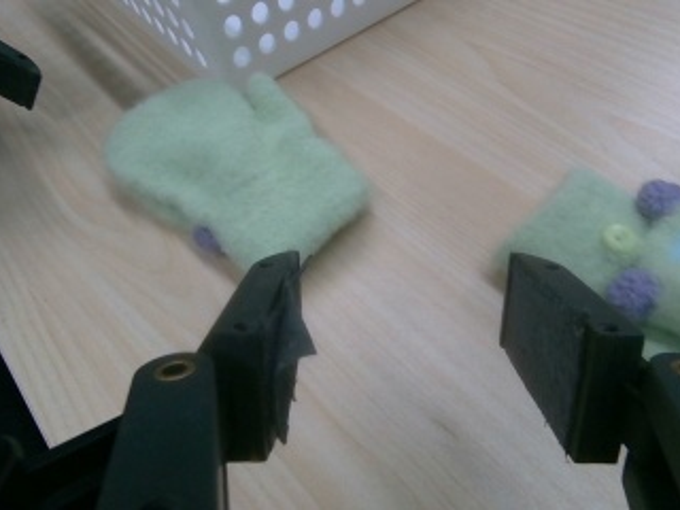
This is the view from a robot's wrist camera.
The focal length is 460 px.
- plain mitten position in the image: 234,181
